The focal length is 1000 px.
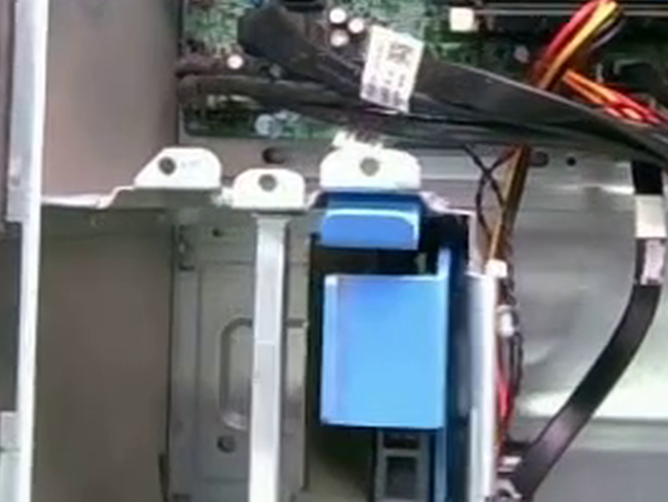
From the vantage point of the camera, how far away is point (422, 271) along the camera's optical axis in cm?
18.1

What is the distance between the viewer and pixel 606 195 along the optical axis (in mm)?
319

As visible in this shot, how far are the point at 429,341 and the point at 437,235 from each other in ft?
0.069

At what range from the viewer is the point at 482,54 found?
30.7 centimetres

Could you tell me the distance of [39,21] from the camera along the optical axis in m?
0.171

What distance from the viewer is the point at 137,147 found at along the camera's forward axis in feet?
0.927

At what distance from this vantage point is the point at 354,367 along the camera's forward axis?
0.577 ft

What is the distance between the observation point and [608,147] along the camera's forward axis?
246mm

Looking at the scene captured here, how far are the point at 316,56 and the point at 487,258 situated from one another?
0.225ft

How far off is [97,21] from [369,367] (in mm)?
123

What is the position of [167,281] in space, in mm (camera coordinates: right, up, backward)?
(-53, -9, -330)

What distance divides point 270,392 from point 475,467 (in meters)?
0.039

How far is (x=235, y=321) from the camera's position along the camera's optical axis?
33.6 cm

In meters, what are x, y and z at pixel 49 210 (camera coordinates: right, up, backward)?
(-0.051, 0.008, -0.183)

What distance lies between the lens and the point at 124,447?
0.945 feet

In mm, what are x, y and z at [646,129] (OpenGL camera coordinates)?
(79, 30, -245)

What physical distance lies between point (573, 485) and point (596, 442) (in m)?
0.016
